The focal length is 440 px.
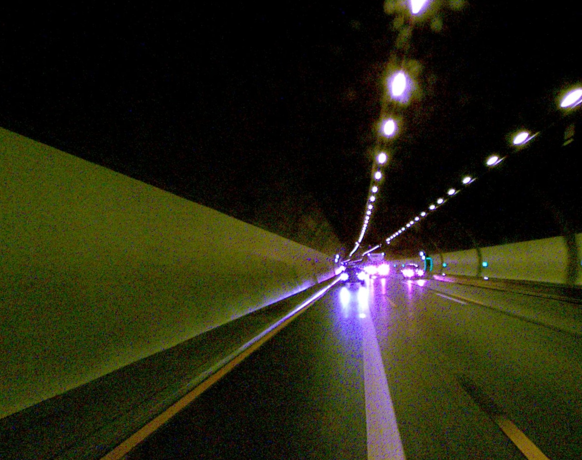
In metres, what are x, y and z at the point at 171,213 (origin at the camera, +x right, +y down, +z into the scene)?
(-2.31, -0.29, 9.29)

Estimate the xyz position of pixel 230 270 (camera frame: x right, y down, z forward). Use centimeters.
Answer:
(-169, 125, 1338)

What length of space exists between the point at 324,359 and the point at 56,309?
13.5ft

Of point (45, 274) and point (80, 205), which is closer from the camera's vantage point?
point (45, 274)

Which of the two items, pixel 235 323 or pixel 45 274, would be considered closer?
pixel 45 274

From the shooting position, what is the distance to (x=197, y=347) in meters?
9.05

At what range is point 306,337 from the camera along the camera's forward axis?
33.6ft

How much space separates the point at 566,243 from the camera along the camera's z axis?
24619 millimetres

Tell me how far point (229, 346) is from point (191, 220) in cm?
301

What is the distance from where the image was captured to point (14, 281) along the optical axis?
17.8ft

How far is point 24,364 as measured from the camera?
524 cm

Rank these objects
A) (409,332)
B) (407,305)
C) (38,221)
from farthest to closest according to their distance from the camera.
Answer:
(407,305) > (409,332) > (38,221)

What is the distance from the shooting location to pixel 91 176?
6.66m

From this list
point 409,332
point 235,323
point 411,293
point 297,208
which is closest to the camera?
point 409,332

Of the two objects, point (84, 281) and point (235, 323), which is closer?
point (84, 281)

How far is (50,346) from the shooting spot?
5.69 meters

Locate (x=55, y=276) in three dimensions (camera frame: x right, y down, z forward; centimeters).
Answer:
(-293, 63, 606)

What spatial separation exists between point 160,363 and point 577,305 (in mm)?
13147

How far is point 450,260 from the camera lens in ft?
192

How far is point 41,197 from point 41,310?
1360 millimetres

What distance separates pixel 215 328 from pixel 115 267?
164 inches

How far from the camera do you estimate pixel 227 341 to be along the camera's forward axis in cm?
959

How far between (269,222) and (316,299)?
6030mm
